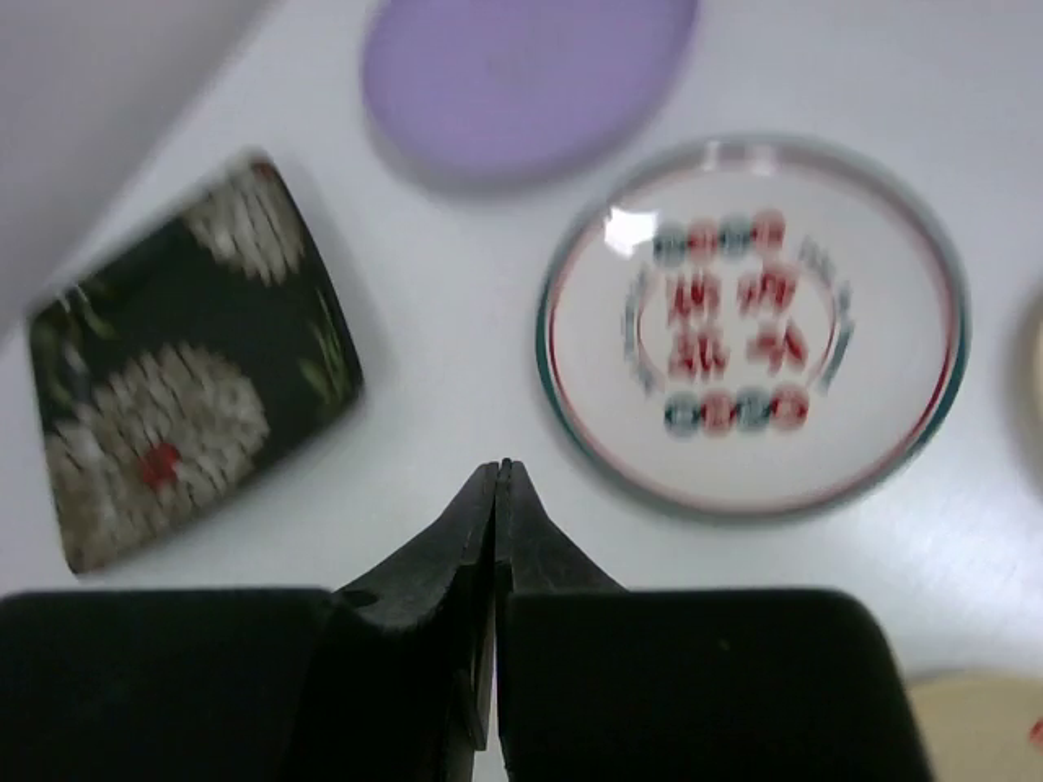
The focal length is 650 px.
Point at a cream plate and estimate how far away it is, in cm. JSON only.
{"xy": [752, 333], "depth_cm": 29.8}
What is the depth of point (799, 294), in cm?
29.8
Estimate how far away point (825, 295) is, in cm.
29.4
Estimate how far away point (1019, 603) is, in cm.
24.1
